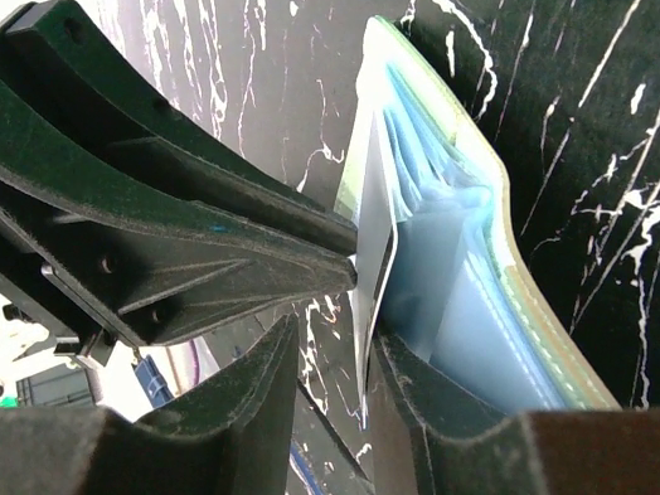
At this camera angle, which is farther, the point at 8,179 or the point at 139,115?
the point at 139,115

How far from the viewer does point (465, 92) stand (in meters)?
0.131

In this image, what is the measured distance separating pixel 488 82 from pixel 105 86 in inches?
4.32

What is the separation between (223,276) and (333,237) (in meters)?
0.040

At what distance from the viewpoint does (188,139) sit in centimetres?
16.1

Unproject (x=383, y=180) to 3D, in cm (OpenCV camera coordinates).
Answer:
(1.4, -1.8, 13.3)

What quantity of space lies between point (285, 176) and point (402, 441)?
0.608 ft

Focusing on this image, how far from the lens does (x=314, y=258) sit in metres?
0.161

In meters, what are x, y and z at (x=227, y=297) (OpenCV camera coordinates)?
(-0.037, 0.018, 0.177)

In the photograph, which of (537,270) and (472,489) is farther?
(537,270)

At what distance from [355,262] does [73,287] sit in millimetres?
90

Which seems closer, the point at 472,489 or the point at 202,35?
the point at 472,489

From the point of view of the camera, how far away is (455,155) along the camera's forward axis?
0.120 m

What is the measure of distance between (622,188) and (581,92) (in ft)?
0.072

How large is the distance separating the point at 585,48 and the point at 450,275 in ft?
0.184

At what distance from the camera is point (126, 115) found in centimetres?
15.0

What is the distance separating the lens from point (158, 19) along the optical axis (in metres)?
0.368

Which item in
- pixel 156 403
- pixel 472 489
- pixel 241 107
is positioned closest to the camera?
pixel 472 489

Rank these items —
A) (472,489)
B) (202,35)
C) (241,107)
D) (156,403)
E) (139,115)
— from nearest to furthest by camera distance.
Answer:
1. (472,489)
2. (139,115)
3. (241,107)
4. (202,35)
5. (156,403)

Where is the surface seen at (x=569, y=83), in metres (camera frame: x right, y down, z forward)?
(0.051, -0.035, 0.105)

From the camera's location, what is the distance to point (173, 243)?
0.519 ft

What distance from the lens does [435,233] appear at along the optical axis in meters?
0.121

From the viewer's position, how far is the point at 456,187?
11.7 cm
